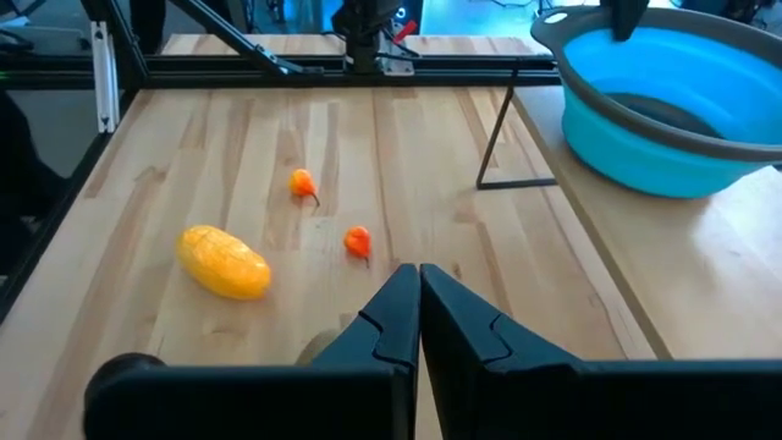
Operator: how far left-right is the blue bowl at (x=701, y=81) relative to the hand
In centimeters, please. Number only. Count right as positive.
Robot: 27.2
Operator: What's the along-axis gap between the gripper tips and the blue bowl? In centimeters, please. Number only.
Robot: 28.1
Operator: Given the wrist camera frame, should the end effector be moved up or down to point directly at the blue bowl?
Robot: up
